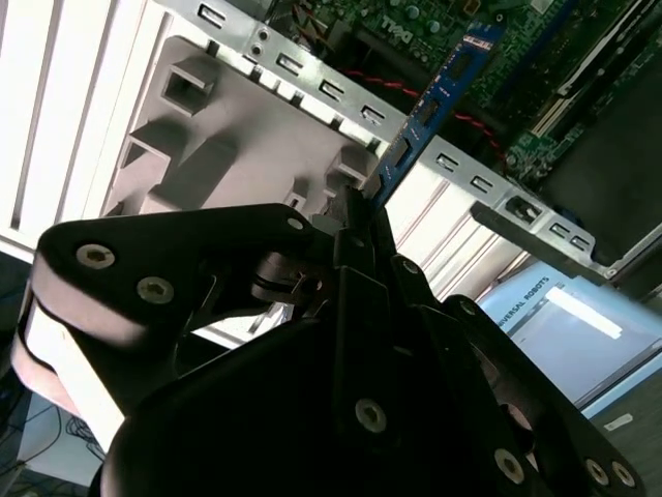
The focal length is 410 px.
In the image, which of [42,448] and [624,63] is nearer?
[624,63]

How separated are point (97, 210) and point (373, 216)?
0.370m

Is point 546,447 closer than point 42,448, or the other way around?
point 546,447

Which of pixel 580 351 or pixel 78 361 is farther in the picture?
pixel 580 351

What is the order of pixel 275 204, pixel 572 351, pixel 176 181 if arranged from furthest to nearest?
pixel 572 351 → pixel 176 181 → pixel 275 204

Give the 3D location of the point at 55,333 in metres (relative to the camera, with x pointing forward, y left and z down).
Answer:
(0.075, 0.051, 0.016)

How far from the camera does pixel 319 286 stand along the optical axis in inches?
4.43

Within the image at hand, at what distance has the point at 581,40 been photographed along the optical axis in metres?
0.260

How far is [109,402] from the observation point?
0.219 feet

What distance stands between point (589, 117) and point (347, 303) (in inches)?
13.60

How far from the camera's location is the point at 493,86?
32.9 centimetres

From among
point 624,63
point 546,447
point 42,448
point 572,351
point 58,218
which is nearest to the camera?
point 546,447

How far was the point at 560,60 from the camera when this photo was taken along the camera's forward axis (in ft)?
0.890

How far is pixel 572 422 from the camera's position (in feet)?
0.308

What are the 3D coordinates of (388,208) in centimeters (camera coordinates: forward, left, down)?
(40.1, -5.7, -3.6)

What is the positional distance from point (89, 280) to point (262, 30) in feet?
0.477

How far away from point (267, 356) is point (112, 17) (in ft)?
1.170

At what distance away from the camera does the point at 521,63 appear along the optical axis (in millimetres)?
315

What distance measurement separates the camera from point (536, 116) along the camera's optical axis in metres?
0.271

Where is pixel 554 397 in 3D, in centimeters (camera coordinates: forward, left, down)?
(10.1, -5.6, 3.8)

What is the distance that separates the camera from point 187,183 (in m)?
0.283

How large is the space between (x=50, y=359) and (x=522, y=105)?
1.013ft

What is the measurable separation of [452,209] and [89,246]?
364mm
